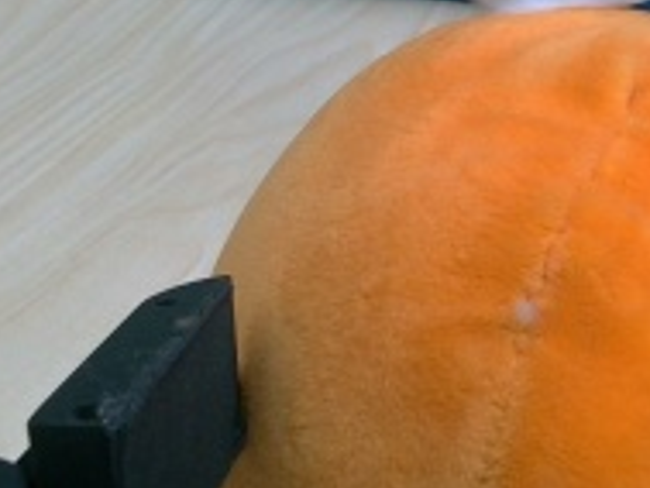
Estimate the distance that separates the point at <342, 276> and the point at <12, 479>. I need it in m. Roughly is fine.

approx 0.04 m

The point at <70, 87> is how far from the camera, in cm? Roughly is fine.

The depth is 27 cm.

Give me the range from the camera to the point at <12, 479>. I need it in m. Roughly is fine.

It's roughly 0.06 m from the lens.

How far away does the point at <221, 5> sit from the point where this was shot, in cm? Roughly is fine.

I'd say 31 cm.

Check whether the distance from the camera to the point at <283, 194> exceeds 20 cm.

no

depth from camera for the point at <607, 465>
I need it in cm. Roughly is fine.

It's roughly 7 cm from the lens.

